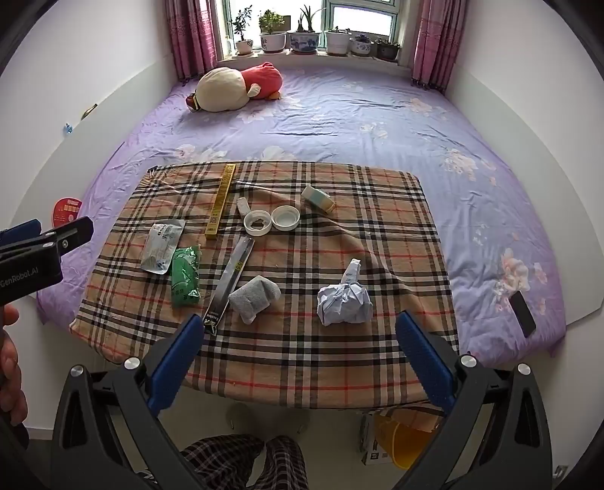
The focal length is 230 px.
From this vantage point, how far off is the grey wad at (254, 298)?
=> It's about 0.253 metres away.
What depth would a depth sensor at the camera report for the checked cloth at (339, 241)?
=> The checked cloth at (339, 241) sits about 0.315 metres away.
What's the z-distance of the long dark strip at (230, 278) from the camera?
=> Maybe 0.285 metres.
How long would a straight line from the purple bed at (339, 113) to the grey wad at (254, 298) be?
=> It's about 1.107 metres.
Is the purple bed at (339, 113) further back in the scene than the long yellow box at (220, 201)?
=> Yep.
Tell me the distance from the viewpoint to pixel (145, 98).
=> Roughly 0.991 metres.
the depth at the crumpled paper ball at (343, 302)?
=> About 0.230 metres from the camera.
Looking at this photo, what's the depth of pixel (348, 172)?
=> Close to 0.403 metres.
